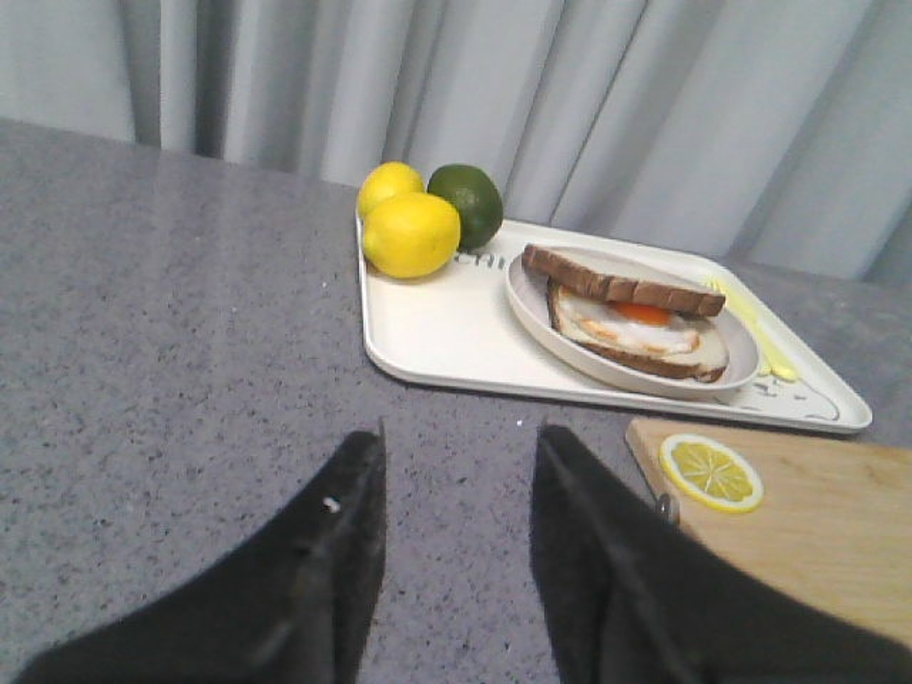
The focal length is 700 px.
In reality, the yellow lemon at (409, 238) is 0.073m wide.
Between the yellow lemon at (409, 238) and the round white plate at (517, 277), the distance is 0.099m.
